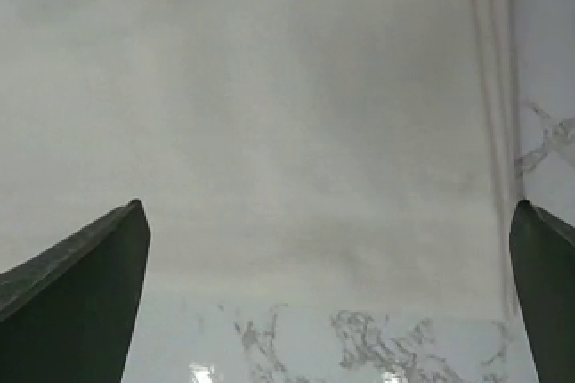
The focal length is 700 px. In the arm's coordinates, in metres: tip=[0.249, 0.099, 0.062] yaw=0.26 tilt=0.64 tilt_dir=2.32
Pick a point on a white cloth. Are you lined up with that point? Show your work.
White cloth: pixel (218, 27)
Going straight down, the gripper lands at: (389, 146)
Gap right in the picture ≈ -0.052 m
Gap up in the picture ≈ 0.031 m
Picture right, in the arm's axes = (cos(yaw), sin(yaw)) = (cos(0.26), sin(0.26)) = (0.966, 0.257)
Picture up, in the arm's axes = (-sin(yaw), cos(yaw)) = (-0.257, 0.966)
Move = gap right · picture right + gap up · picture up = -0.052 · (0.966, 0.257) + 0.031 · (-0.257, 0.966) = (-0.058, 0.017) m
Target = tip + move = (0.249, 0.099) + (-0.058, 0.017) = (0.191, 0.116) m
Distance to move = √((-0.058)² + 0.017²) = 0.060 m
Lined up (within 0.02 m)? 0.060 ≥ 0.02, so no
